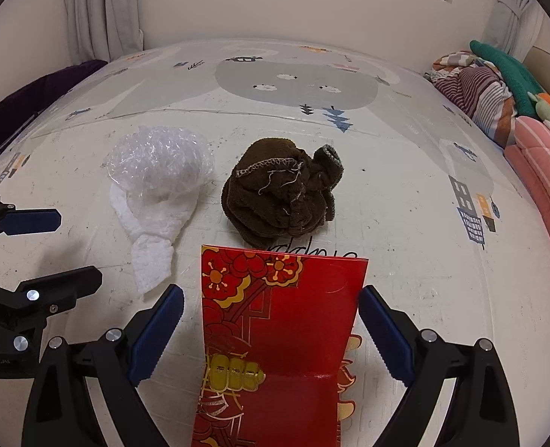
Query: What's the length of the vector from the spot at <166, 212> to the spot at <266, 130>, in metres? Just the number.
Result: 0.153
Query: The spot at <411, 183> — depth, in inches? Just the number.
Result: 8.9
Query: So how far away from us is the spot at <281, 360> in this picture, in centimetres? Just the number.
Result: 12.1
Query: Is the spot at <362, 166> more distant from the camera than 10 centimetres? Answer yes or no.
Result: Yes.
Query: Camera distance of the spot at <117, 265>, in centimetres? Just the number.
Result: 15.5
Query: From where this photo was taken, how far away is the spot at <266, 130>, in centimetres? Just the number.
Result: 25.3
